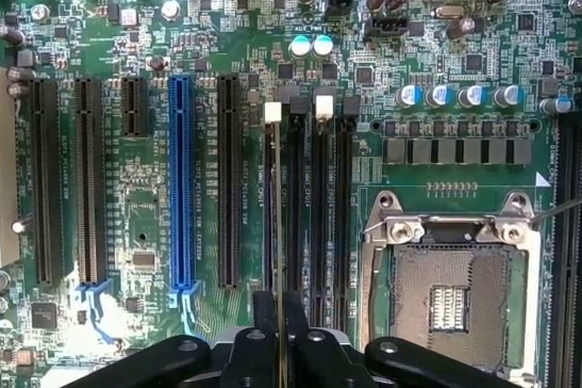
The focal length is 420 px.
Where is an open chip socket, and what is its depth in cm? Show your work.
Location: (447, 290)
Opposite edges: (360, 283), (539, 289)
Apparent span = √((539 − 360)² + (289 − 283)²) = 179 px
Physical span ≈ 7.7 cm
Distance = focal length × physical span / apparent span = 420 × 7.7 / 179 = 18.1 cm
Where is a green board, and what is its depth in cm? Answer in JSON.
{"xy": [161, 182], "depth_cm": 18.7}
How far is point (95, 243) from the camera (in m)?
0.181
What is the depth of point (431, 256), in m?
0.179
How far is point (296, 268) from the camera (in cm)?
18.3
